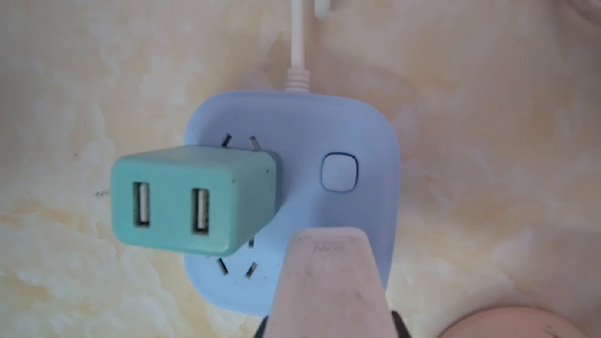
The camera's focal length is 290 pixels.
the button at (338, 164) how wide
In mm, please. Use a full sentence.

Side to side, the width of the button at (338, 164) is about 15 mm.

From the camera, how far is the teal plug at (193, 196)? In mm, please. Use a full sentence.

The teal plug at (193, 196) has a depth from the camera of 84 mm.

